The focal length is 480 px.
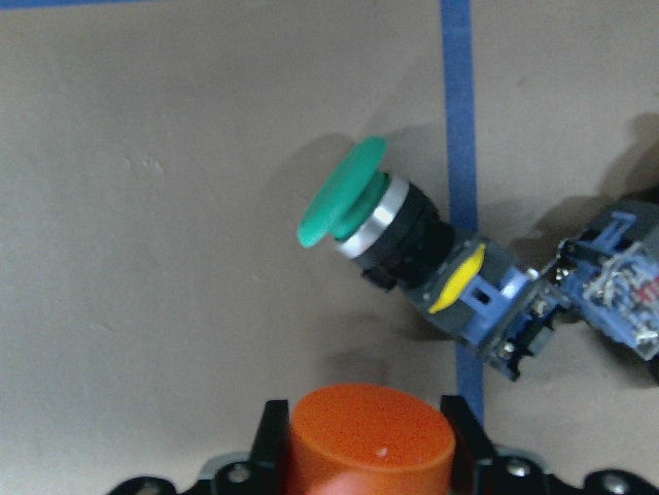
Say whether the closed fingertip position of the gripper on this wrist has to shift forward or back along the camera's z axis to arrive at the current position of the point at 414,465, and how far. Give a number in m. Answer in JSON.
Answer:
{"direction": "back", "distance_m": 0.042}

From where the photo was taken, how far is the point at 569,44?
160mm

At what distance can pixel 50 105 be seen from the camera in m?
0.147

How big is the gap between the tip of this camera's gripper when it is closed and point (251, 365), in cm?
4.5

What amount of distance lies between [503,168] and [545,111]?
2.4cm

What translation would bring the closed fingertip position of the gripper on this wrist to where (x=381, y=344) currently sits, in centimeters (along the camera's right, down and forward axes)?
(0.5, -2.3, 1.1)

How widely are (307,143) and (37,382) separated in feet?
0.401

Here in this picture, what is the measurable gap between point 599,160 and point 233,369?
14.9 centimetres

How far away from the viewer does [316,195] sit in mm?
160

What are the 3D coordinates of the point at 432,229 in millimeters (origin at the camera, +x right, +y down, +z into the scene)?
(29, -5, 137)

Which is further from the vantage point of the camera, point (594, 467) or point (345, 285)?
point (594, 467)

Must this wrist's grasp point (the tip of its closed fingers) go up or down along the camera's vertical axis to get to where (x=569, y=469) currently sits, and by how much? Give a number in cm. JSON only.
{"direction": "down", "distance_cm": 3.0}

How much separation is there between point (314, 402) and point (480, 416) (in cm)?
7.6

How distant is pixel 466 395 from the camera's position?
7.01 inches

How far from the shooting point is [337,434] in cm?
12.6

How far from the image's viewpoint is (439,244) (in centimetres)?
13.7

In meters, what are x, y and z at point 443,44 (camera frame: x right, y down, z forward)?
(0.036, -0.066, 0.155)

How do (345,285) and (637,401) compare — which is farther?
(637,401)

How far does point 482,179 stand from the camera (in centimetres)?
16.5

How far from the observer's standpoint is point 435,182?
164 mm

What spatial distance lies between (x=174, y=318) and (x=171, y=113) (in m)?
0.067

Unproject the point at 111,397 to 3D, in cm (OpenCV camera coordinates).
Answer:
(-7.7, 5.2, 16.5)

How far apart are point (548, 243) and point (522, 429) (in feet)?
0.238

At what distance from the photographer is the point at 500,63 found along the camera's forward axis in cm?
15.8
